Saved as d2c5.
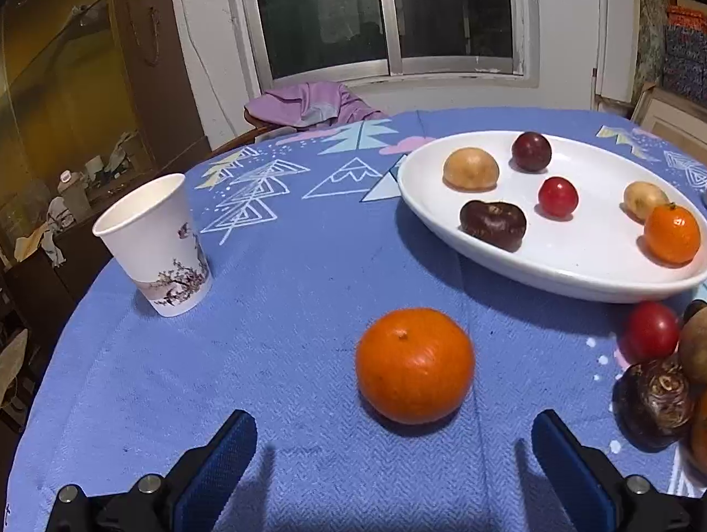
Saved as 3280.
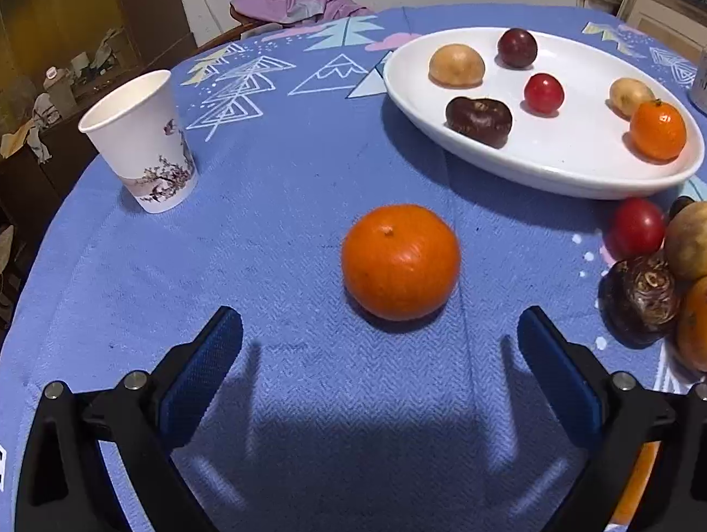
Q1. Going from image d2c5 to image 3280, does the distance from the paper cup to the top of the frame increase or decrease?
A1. decrease

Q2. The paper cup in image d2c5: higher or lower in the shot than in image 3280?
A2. lower

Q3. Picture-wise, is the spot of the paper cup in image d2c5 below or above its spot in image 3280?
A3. below

